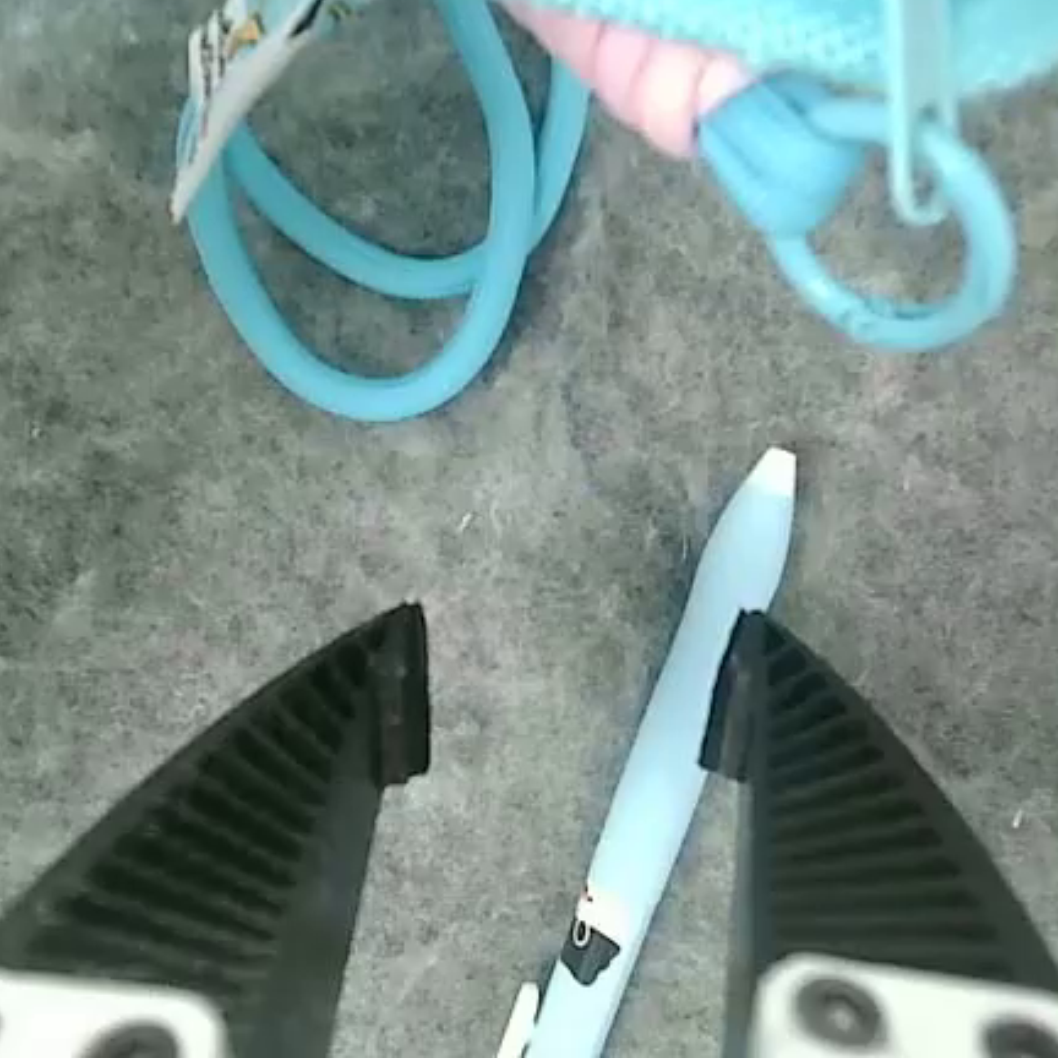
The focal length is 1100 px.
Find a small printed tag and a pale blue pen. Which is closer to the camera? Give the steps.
Small printed tag: at (270, 3), depth ≈ 13.3 cm
Pale blue pen: at (738, 574), depth ≈ 15.4 cm
Comparison: 13.3 < 15.4
Closer to the camera: small printed tag
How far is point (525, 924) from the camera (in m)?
0.168
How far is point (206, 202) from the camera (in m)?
0.146
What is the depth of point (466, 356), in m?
0.150
